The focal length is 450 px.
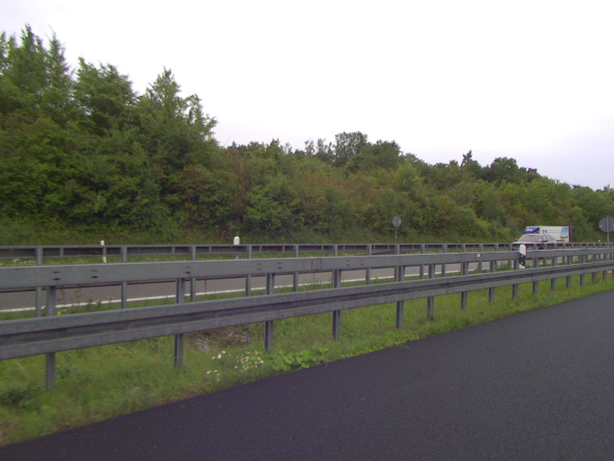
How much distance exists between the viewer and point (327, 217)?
30958 mm

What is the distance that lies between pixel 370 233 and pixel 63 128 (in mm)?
21414

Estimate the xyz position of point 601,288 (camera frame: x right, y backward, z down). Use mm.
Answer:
(8642, -13553, 1634)

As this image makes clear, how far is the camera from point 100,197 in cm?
1977

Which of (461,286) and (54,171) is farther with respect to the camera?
(54,171)

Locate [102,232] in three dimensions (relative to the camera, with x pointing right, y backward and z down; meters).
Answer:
(-9.66, -20.62, 0.09)

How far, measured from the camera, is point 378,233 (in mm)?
34811

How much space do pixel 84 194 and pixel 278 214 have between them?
1160 cm

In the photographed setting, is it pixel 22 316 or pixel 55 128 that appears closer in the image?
pixel 22 316

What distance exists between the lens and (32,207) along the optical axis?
1905 cm

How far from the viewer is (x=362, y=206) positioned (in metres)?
34.5

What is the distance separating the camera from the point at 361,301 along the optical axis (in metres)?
6.54

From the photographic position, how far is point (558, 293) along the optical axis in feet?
39.2

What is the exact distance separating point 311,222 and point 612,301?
21313mm

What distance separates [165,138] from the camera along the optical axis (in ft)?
77.5

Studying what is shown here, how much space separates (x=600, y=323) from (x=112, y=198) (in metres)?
19.5

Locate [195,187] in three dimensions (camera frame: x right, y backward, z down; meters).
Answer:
(-6.30, -24.85, -2.34)

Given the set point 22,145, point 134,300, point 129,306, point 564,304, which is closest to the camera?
point 129,306

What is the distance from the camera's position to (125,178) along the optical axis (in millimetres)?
20922

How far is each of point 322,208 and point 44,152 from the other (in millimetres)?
17147

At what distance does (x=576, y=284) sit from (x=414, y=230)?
75.4ft

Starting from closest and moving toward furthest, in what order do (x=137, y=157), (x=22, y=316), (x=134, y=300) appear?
1. (x=22, y=316)
2. (x=134, y=300)
3. (x=137, y=157)

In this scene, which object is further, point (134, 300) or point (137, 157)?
point (137, 157)
